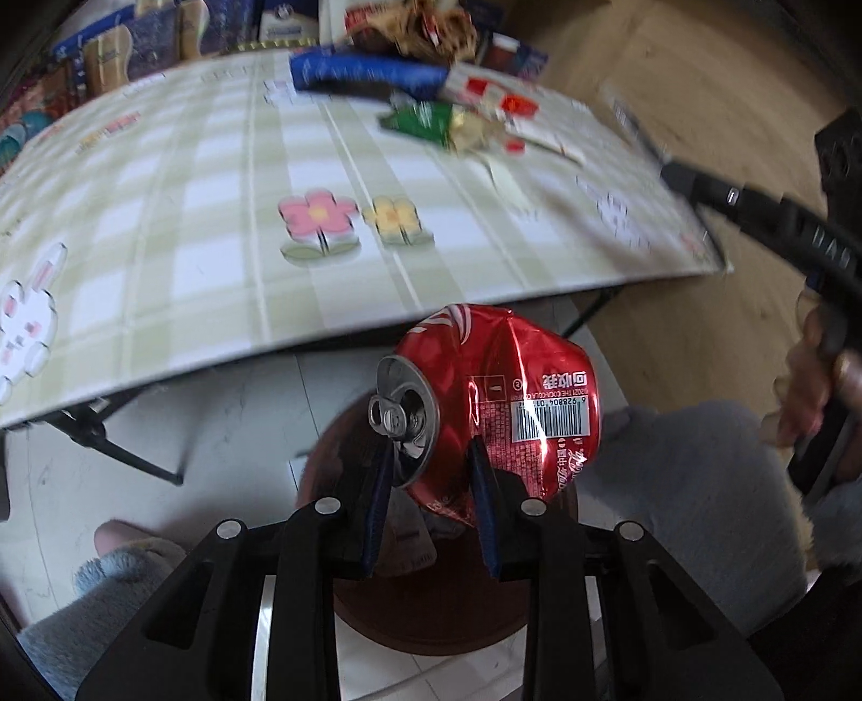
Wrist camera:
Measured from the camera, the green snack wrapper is 21.0 cm away.
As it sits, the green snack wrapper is 2.8 cm tall.
